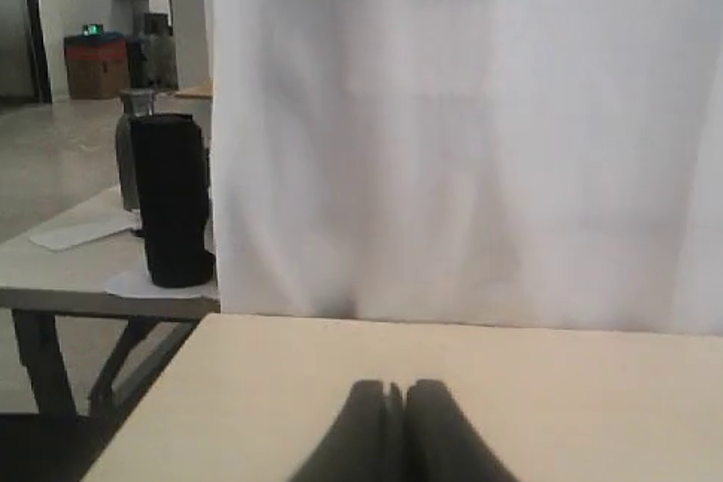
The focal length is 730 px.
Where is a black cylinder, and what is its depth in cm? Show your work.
Location: (167, 141)
Edges: (164, 114), (184, 287)
Size in the image = √((184 - 164)² + (287 - 114)²) = 174 px
True size ≈ 18.2 cm
Depth = focal length × true size / size in the image = 730 × 18.2 / 174 = 76.4 cm
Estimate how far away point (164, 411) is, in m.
0.551
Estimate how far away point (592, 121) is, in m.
0.601
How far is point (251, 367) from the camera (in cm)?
61.1
